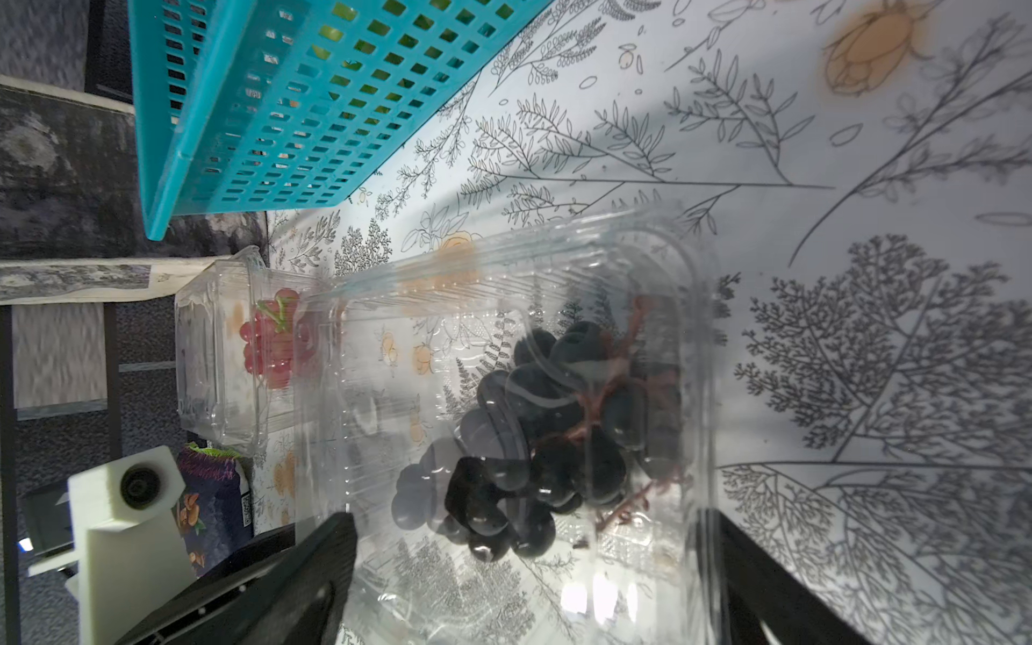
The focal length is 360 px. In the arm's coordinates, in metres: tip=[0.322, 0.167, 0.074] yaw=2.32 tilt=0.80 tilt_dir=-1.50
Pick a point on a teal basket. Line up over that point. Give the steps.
Teal basket: at (281, 95)
Going straight down, the gripper lands at: (624, 462)
Offset right in the picture ≈ -0.116 m
Offset up in the picture ≈ 0.141 m
Picture right, in the arm's axes = (cos(yaw), sin(yaw)) = (cos(2.32), sin(2.32)) = (-0.681, 0.732)
Picture up, in the arm's axes = (-sin(yaw), cos(yaw)) = (-0.732, -0.681)
Move = offset right × picture right + offset up × picture up = -0.116 × (-0.681, 0.732) + 0.141 × (-0.732, -0.681) = (-0.024, -0.181) m
Target = tip + move = (0.322, 0.167) + (-0.024, -0.181) = (0.298, -0.014) m
Length of the move = √((-0.024)² + (-0.181)²) = 0.183 m
Lined up to begin with (within 0.02 m)? 0.183 ≥ 0.02, so no
